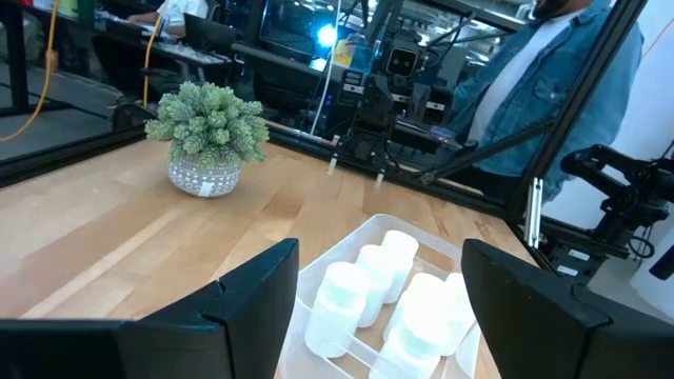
Input: Is pixel <593, 275> at less than 20 inches from the camera? Yes or no?
Output: no
Input: How distant is pixel <153, 115> from pixel <57, 78>, in inches?
Output: 155.8 inches
Input: How far is pixel <333, 306> from me, looking through this camera, in inches?
Output: 10.5 inches
Input: Need depth of pixel <390, 296> from the camera. Give it in inches.
Output: 14.3 inches
Input: Compute the depth of pixel <266, 181> in camera coordinates. Give it in inches.
Output: 22.7 inches
Input: Pixel <57, 78> is how far from the camera, in inches?
Output: 135.4 inches
Input: What is the distance between pixel <266, 181> and pixel <553, 311>, measured point to point, in inches?
Output: 21.3 inches
Input: Distance from camera: which is greater, pixel <153, 115> or pixel <553, 311>?
Output: pixel <153, 115>
